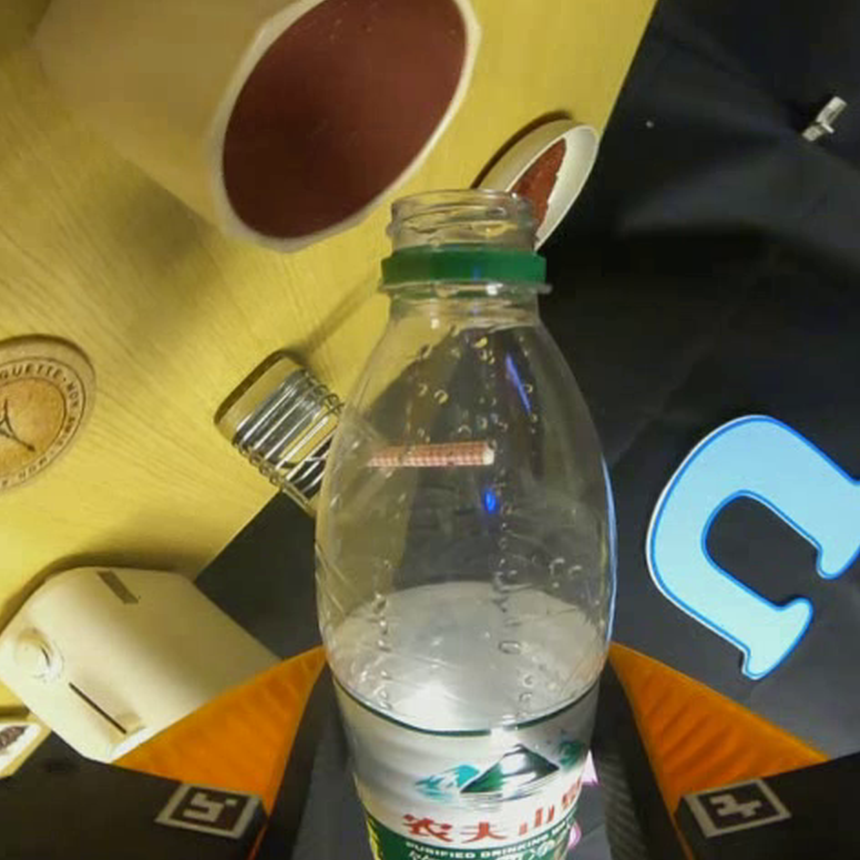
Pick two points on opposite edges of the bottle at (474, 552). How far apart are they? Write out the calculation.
Real span: about 5.5 cm
Edge pixels: (318, 557), (613, 548)
Span in the image = sqrt((613 - 318)^2 + (557 - 548)^2) = 295 px
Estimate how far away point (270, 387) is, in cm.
37.8
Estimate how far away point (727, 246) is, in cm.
79.2
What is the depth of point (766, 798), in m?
0.061
